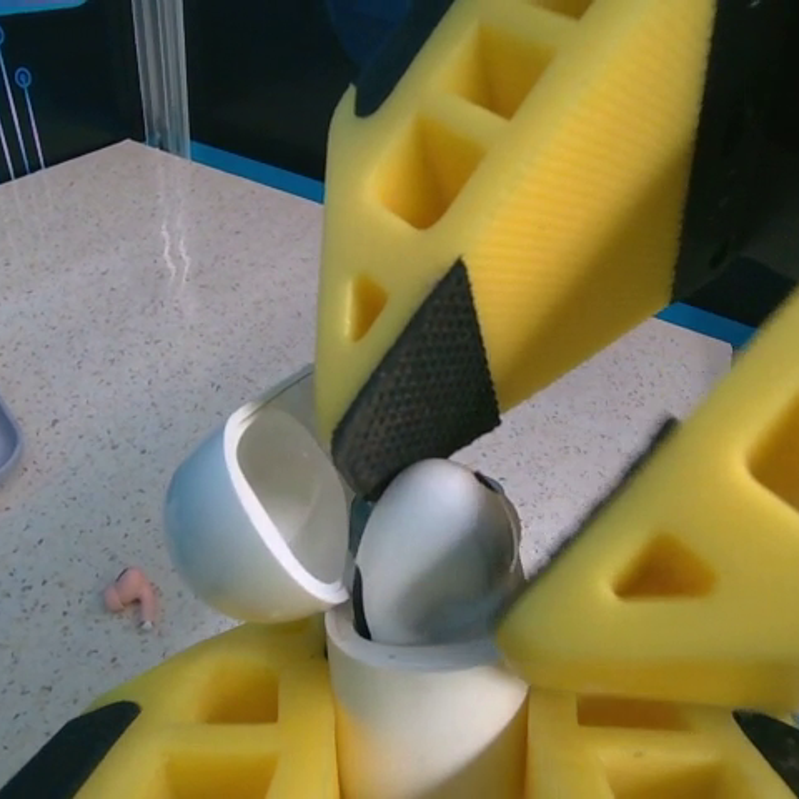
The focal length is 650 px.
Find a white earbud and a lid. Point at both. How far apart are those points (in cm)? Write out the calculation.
White earbud: at (433, 558), depth ~ 6.2 cm
Lid: at (250, 523), depth ~ 5.5 cm
Difference in the image plane ~ 1.6 cm
Depth difference = 6.2 - 5.5 = 0.7 cm
Total distance = sqrt(difference in the image plane**2 + depth difference**2) = sqrt(1.6**2 + 0.7**2) = 1.7 cm
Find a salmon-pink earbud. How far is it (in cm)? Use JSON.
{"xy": [135, 591], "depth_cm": 31.5}
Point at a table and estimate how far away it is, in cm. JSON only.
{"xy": [92, 332], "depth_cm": 47.4}
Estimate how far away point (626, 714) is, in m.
0.065
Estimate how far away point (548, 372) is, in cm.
8.2
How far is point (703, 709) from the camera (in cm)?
6.1
